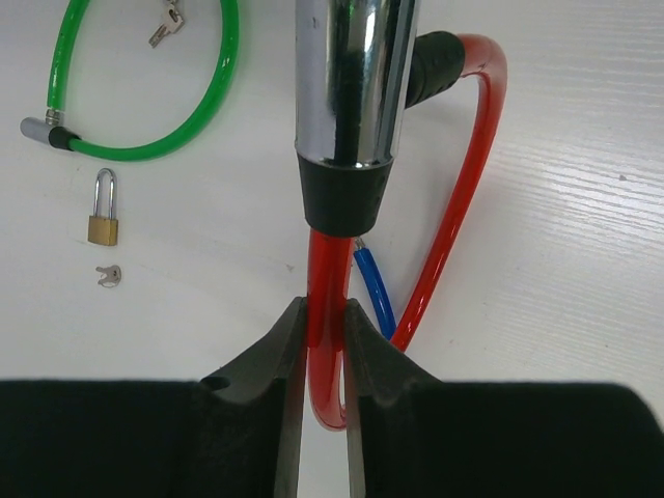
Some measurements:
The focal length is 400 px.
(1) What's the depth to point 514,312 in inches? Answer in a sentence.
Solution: Point 514,312 lies at roughly 10.4 inches from the camera.
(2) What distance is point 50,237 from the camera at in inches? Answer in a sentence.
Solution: From the viewpoint of this photo, point 50,237 is 16.9 inches away.
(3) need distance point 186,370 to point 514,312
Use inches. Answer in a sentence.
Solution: The straight-line distance between point 186,370 and point 514,312 is 11.5 inches.
